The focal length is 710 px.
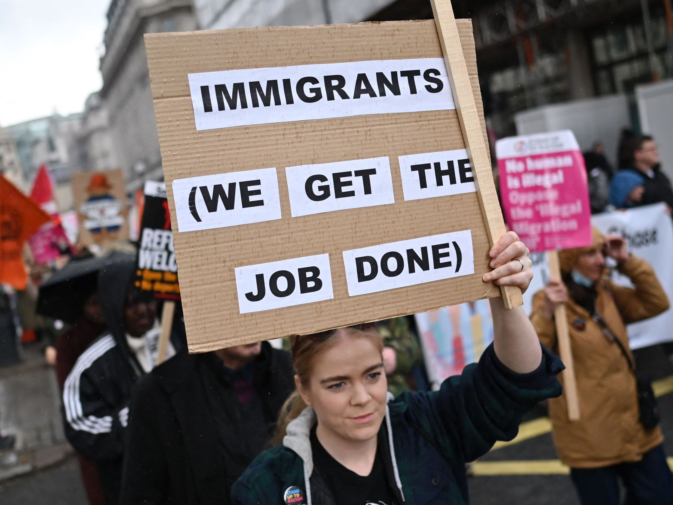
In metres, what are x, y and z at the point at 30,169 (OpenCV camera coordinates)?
(-8.36, -2.26, 19.27)

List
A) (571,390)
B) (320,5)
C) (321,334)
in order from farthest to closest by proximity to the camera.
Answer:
(320,5)
(571,390)
(321,334)

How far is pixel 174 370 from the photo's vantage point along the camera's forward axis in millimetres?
2463

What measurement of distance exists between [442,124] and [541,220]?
2.03 meters

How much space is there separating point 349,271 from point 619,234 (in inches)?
188

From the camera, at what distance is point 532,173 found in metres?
3.65

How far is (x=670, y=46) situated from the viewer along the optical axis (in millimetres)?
9906

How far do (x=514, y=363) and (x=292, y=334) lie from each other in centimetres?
62

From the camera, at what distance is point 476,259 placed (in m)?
1.68

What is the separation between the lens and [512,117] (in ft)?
42.2

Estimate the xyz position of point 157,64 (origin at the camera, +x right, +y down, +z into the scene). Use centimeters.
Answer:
(-38, -40, 151)

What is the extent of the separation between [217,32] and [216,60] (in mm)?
61

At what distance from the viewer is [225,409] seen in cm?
247

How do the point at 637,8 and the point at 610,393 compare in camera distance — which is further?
the point at 637,8

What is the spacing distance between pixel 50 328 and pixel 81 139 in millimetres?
5952

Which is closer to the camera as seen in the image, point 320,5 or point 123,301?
point 123,301

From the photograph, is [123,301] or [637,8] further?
[637,8]

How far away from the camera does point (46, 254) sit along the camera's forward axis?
845 centimetres

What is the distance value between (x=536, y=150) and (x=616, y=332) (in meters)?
1.00

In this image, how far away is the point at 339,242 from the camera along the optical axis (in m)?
1.62

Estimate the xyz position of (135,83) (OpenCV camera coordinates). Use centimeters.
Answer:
(-129, -108, 453)

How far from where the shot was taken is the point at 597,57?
1249 cm

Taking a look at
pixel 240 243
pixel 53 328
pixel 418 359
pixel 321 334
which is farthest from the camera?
pixel 53 328
